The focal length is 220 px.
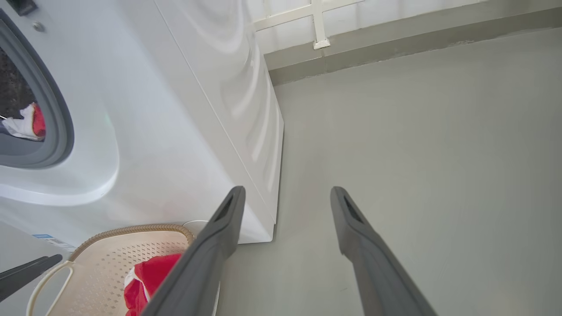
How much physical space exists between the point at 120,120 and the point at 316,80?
29.22 inches

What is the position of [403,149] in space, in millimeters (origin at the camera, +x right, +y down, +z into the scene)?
(287, -19, 498)

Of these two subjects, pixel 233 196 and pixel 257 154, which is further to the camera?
pixel 257 154

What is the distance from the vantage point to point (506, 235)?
0.324m

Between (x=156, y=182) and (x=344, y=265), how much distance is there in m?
0.324

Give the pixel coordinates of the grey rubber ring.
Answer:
[62, 127]

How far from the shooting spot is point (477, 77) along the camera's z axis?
1.952ft

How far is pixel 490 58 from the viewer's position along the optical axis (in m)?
0.636

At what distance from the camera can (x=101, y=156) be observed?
29.1cm

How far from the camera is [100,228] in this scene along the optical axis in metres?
0.417

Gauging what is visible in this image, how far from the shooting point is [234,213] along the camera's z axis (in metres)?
0.087

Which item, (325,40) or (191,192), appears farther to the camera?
(325,40)

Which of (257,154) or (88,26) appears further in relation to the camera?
(257,154)

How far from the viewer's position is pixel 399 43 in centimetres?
77.1

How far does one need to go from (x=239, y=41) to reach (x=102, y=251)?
47.7 centimetres

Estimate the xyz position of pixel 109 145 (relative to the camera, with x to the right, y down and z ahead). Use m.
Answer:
(-0.212, -0.015, 0.269)

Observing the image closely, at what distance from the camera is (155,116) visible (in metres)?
0.218

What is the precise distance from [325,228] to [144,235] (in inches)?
13.20

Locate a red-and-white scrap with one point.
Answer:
(30, 123)
